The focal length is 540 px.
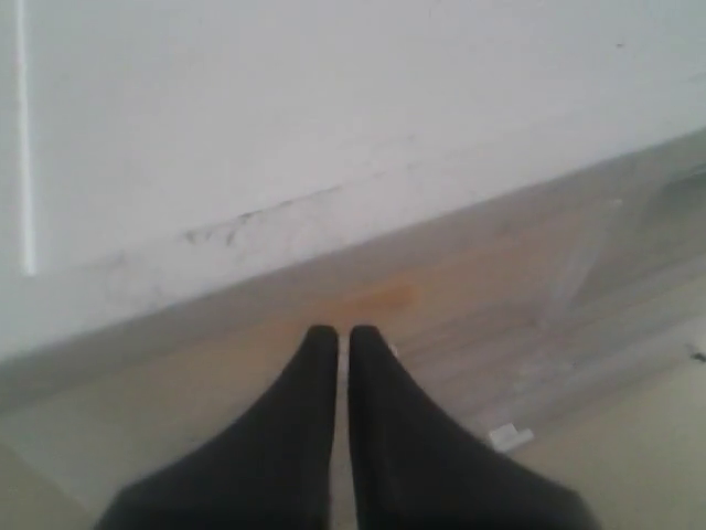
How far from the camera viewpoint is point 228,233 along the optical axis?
0.432 ft

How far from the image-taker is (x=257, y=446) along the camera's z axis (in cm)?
6.9

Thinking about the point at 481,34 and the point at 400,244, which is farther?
the point at 481,34

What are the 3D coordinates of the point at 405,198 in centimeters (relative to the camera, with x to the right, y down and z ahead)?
(1.4, -1.1, 14.3)

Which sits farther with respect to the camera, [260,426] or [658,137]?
[658,137]

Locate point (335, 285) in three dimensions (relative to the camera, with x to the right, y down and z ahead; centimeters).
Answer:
(-0.4, 1.2, 14.0)

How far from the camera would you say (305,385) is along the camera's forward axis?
8.7cm

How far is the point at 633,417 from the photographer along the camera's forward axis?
345mm

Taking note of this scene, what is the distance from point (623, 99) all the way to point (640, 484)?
250 millimetres

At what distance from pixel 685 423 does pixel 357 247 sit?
31.4 centimetres

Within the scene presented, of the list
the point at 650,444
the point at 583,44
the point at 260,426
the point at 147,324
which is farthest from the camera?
the point at 650,444

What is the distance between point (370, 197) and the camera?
0.469ft

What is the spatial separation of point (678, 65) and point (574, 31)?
1.55 inches

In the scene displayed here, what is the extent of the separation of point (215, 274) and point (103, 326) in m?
0.025

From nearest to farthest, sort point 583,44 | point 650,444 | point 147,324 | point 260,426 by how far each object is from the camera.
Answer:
point 260,426
point 147,324
point 583,44
point 650,444

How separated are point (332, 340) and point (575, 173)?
88 mm

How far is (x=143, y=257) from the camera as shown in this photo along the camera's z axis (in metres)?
0.127

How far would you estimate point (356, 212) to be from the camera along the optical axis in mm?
139

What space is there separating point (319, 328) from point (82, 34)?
180 millimetres

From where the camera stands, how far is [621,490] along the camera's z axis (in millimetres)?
316

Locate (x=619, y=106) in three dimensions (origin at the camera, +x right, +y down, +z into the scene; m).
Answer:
(0.083, -0.041, 0.169)

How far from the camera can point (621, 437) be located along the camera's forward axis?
1.105 ft

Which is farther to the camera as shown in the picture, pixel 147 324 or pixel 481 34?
pixel 481 34
